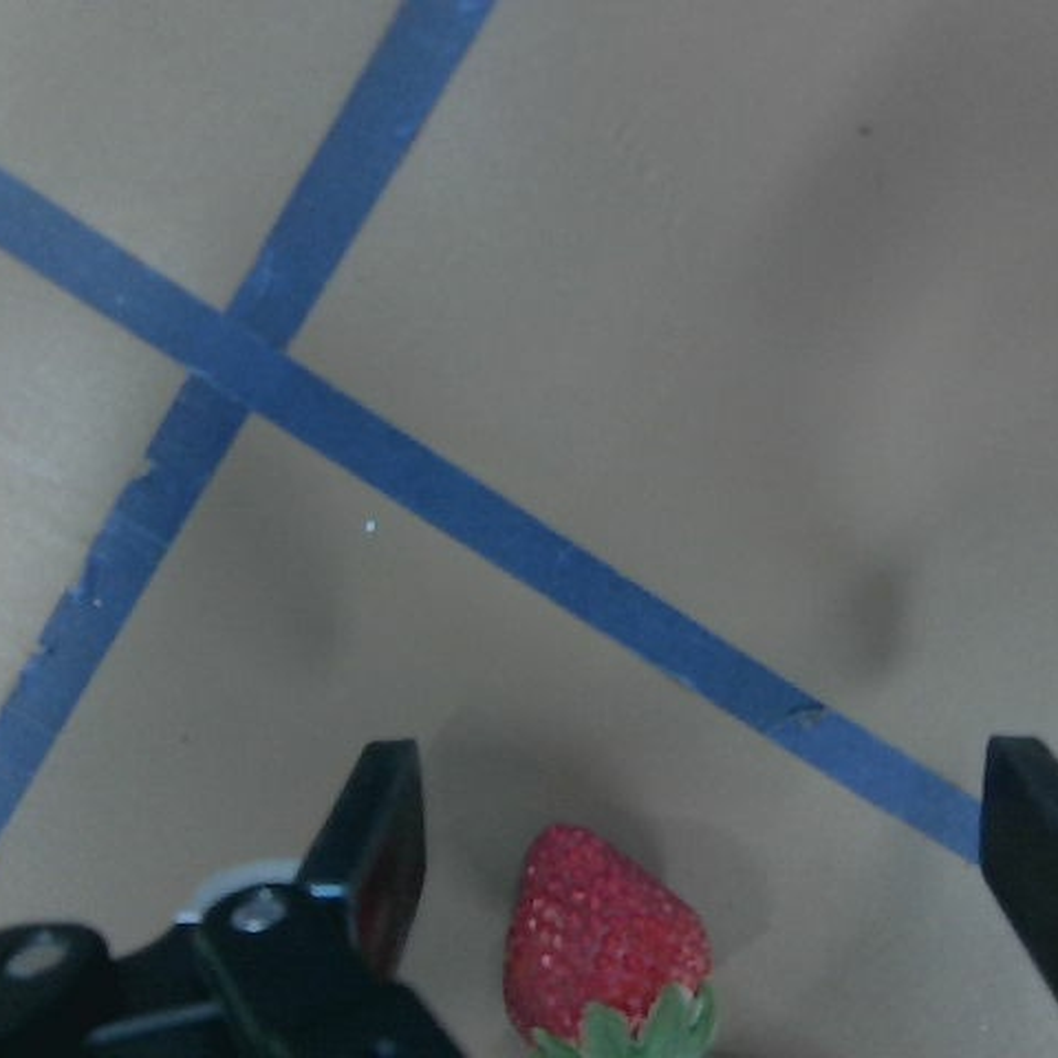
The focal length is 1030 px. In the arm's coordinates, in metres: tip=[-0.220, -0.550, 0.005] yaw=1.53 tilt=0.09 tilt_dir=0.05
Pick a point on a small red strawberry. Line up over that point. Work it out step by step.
Small red strawberry: pixel (605, 948)
Going straight down, the gripper lands at: (697, 753)
Gap right in the picture ≈ -0.015 m
Gap up in the picture ≈ -0.020 m
Picture right, in the arm's axes = (cos(yaw), sin(yaw)) = (cos(1.53), sin(1.53)) = (0.041, 0.999)
Picture up, in the arm's axes = (-sin(yaw), cos(yaw)) = (-0.999, 0.041)
Move = gap right × picture right + gap up × picture up = -0.015 × (0.041, 0.999) + (-0.020) × (-0.999, 0.041) = (0.019, -0.016) m
New position = tip + move = (-0.220, -0.550) + (0.019, -0.016) = (-0.201, -0.566) m
Distance to move = √(0.019² + (-0.016)²) = 0.025 m
Lined up already (within 0.02 m)? 0.025 ≥ 0.02, so no
